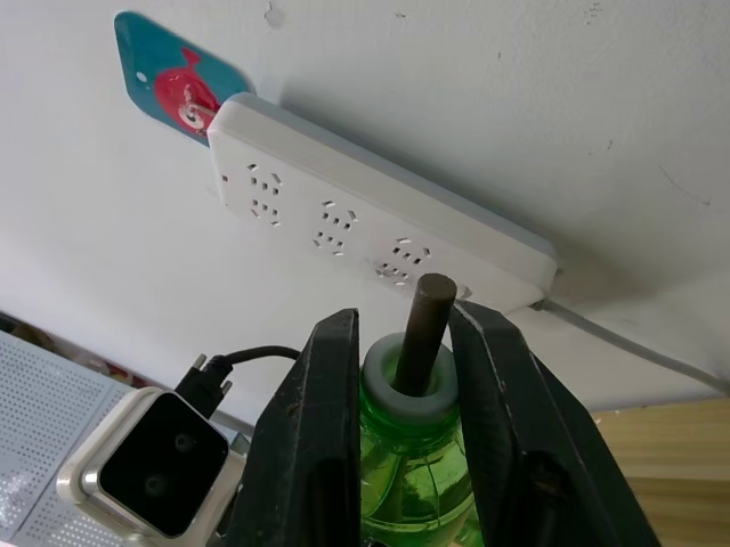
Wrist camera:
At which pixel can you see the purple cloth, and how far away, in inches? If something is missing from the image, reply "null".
null
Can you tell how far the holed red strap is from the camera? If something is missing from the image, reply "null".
null
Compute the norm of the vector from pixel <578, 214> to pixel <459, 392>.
approx 5.8 in
